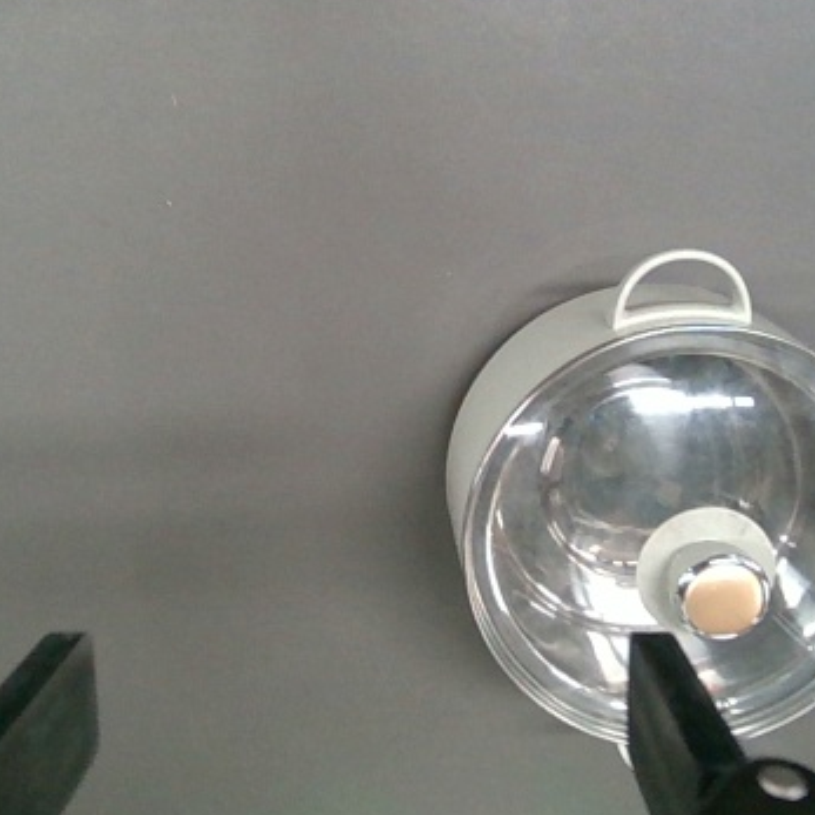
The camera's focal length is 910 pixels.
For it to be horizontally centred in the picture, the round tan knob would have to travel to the left.
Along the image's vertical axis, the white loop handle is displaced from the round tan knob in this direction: up.
